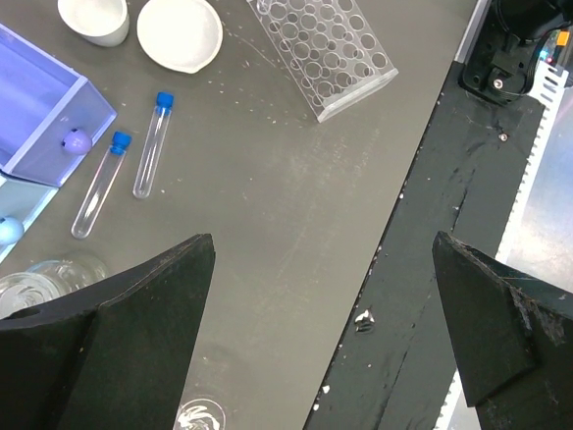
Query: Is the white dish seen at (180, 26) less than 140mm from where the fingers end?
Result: No.
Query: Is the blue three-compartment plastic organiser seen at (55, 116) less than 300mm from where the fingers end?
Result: Yes.
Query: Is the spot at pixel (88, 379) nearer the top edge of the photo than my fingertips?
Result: No.
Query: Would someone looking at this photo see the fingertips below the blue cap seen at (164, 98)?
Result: Yes.
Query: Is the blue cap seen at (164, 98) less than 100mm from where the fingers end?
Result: No.
